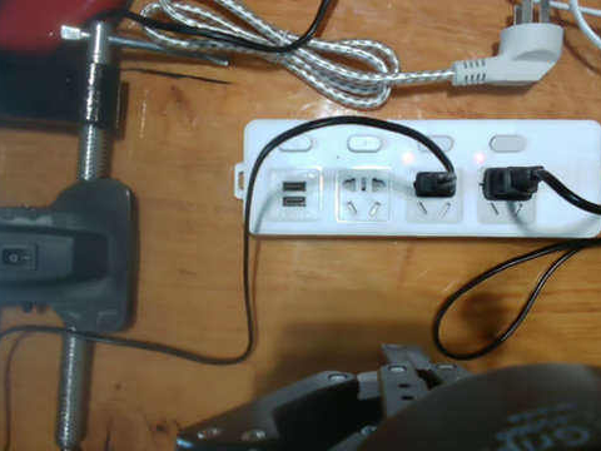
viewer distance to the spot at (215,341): 37 cm
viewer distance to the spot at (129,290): 35 cm
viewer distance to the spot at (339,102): 37 cm
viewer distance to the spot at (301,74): 37 cm
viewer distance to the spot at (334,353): 37 cm
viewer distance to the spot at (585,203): 26 cm
